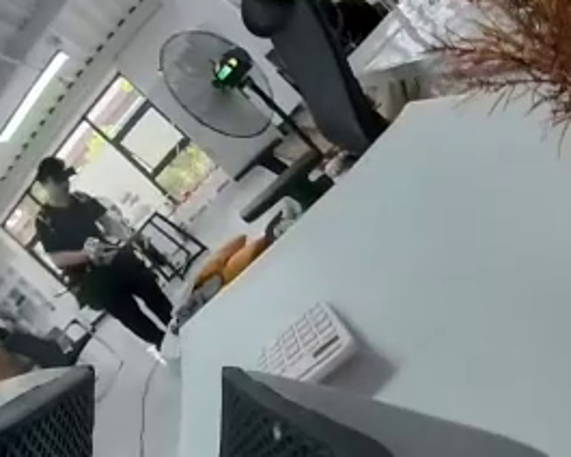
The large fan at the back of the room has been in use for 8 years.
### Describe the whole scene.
The view is tilted and shows a bright indoor workspace with a pale tabletop in front and a small light-coloured device with buttons lying on it. A person in dark clothes and a cap stands on the left near some windows, and a large round fan stands further back. Two dark gripper fingers show at the bottom edge.

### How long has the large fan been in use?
8 years

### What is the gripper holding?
Nothing

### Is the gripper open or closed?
Open

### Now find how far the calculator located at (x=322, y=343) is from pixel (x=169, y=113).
It comes to 417.3 centimeters.

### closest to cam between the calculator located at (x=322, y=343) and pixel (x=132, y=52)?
The calculator located at (x=322, y=343) is the nearer one.

